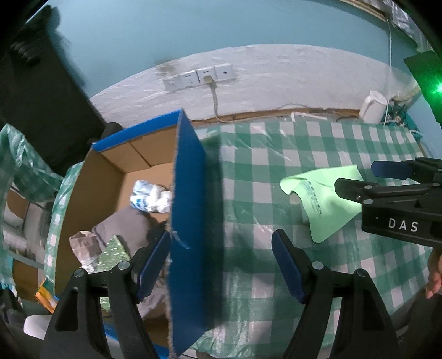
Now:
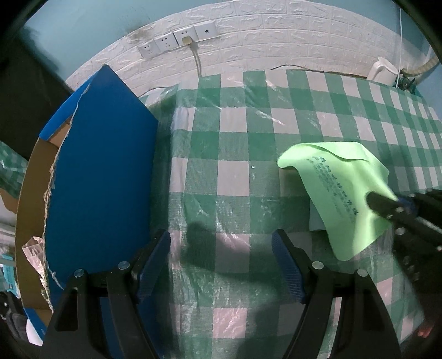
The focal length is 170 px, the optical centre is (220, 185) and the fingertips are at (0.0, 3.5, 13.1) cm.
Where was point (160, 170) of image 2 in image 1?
[212, 186]
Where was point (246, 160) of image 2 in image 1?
[269, 182]
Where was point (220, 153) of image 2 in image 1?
[253, 178]
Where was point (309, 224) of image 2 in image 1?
[302, 219]
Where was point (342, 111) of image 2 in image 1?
[329, 149]
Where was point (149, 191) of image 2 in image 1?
[204, 200]
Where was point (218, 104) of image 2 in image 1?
[249, 145]
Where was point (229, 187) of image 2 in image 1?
[260, 198]
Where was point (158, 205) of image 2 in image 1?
[212, 209]
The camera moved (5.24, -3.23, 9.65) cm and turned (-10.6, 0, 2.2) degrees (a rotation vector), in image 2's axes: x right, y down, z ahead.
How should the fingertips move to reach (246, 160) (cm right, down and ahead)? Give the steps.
Match in image 1: (269, 182)
Lens distortion: too large to triangulate
Estimated depth ≈ 16.5 cm
Right of the camera = (x - centre x) * depth / focal length = (246 - 220) * 16.5 / 170 = 2.5 cm
Down from the camera = (y - centre y) * depth / focal length = (160 - 185) * 16.5 / 170 = -2.4 cm
Offset = (right, down, depth) - fingertips = (2.5, -2.4, 16.5) - (0.0, 3.5, 13.1) = (2.5, -5.9, 3.4) cm
Between the fingers? no
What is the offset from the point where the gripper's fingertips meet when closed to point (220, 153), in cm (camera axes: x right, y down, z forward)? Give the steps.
Match in image 1: (253, 178)
Lens distortion: small
Corrected for the turn = (253, 178) rotated by (10.6, 0, -2.2) degrees = (253, 145)
Shift in x = 253 - 220 = 33 px
Pixels from centre = 253 - 220 = 33 px
Depth = (focal length * move right - pixels from centre * move ahead) / shift = (170 * 5.24 - 33 * 9.65) / 33 = (890.8 - 318.45) / 33 = 572.35 / 33 = 17.3 cm
Right of the camera = (x - centre x) * depth / focal length = (220 - 220) * 17.3 / 170 = 0.0 cm
Down from the camera = (y - centre y) * depth / focal length = (153 - 185) * 17.3 / 170 = -3.3 cm
Offset = (right, down, depth) - fingertips = (0.0, -3.3, 17.3) - (0.0, 3.5, 13.1) = (0.0, -6.8, 4.2) cm
Between the fingers? no
